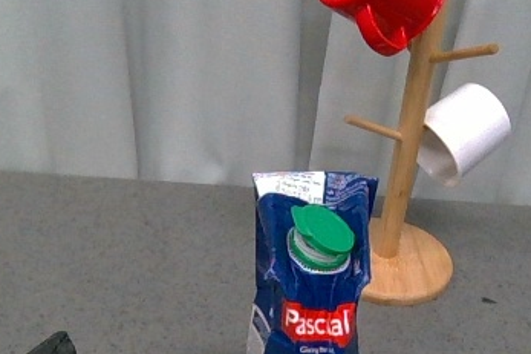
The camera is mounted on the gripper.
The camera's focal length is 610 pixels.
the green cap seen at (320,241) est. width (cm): 3.1
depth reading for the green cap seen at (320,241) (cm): 28.7
